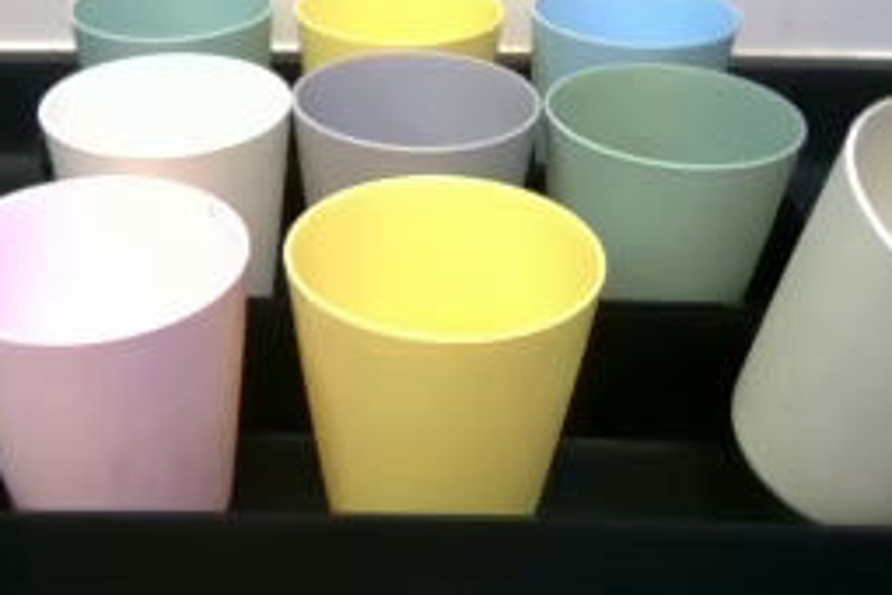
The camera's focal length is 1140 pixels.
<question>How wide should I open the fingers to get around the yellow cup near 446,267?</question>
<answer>About 6.3 cm.</answer>
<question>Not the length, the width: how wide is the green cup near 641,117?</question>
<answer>About 6.4 cm.</answer>
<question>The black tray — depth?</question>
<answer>About 25.7 cm.</answer>
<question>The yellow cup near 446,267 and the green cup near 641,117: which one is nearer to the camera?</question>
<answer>The yellow cup.</answer>
